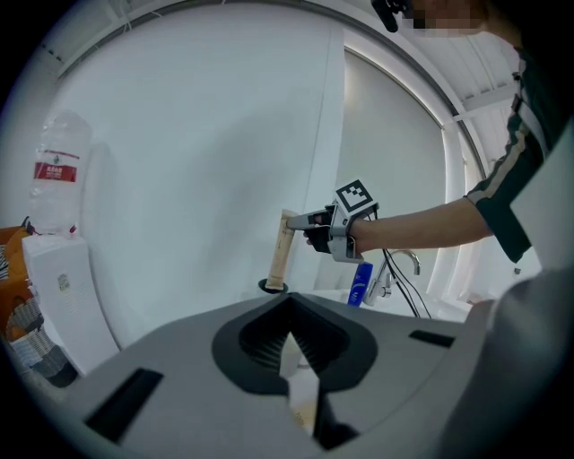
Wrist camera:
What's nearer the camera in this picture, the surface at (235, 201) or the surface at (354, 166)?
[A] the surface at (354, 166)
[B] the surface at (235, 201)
B
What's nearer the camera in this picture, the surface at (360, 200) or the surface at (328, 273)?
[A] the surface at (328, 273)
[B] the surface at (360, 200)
B
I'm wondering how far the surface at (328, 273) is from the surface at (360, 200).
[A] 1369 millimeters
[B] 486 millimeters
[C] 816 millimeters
B
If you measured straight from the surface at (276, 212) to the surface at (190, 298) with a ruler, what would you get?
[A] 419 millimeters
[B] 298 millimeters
A
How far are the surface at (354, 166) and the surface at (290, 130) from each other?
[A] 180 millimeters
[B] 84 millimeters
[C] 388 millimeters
C
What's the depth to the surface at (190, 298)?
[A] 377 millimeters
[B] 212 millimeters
A
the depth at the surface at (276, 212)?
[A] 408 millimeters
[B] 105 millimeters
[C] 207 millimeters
A
